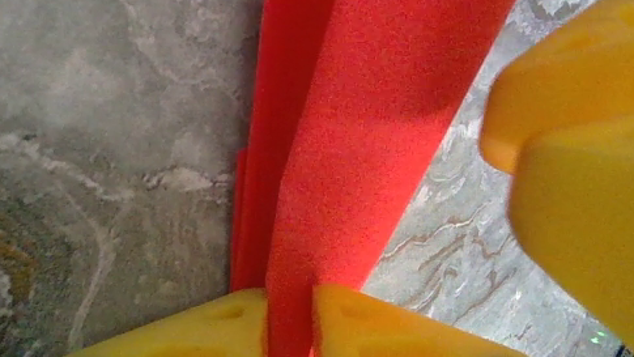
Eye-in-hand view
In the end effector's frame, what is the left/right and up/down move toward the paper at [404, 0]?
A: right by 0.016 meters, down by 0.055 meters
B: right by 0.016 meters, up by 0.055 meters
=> B
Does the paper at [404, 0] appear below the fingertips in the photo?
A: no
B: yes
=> A
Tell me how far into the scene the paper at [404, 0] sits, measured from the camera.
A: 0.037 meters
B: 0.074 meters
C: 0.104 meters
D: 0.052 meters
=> B
